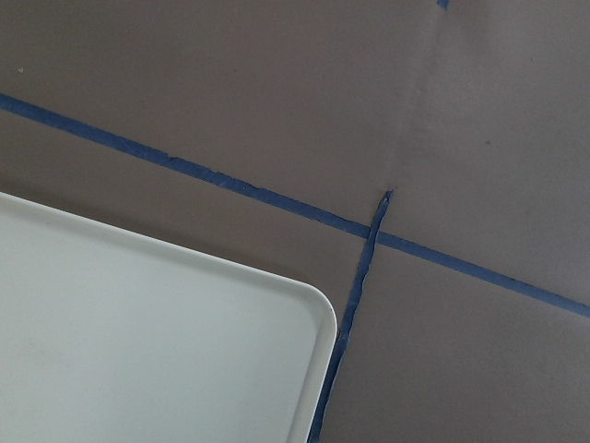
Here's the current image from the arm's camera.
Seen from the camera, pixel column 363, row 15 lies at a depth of 34.9 cm.
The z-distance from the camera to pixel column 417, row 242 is 35.4 cm.
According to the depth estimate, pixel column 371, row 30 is 35.1 cm from the camera.
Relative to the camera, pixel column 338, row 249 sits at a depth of 33.6 cm.
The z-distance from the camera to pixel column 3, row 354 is 27.5 cm.
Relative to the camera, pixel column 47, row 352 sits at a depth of 28.2 cm.
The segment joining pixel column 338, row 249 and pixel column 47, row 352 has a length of 21.5 cm.
